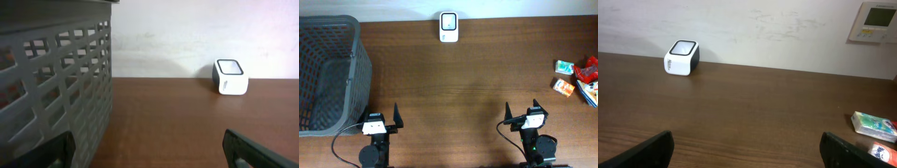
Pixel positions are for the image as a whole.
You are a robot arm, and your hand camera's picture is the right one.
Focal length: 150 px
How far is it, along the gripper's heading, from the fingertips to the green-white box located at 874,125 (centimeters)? Around 18.6 centimetres
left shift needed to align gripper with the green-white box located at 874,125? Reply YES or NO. NO
